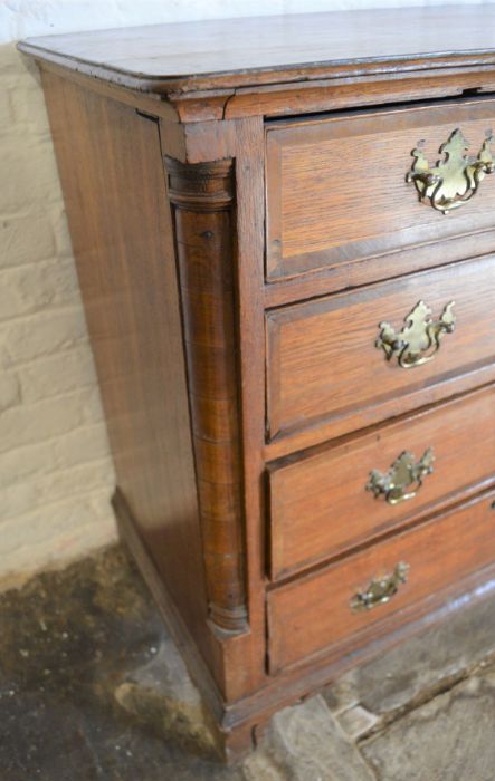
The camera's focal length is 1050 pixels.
(1) Does the width of the reeded column section near [212, 372] exceed 0.1 metres? (Y/N)
Solution: N
(2) Which is larger when measured along its greatest length, the ornate brass pull near [416, 336] or the reeded column section near [212, 372]?
Solution: reeded column section
(3) how far is the ornate brass pull near [416, 336] from the reeded column section near [212, 372] in real life
(Unit: m) Leave out the unit.
Solution: 0.28
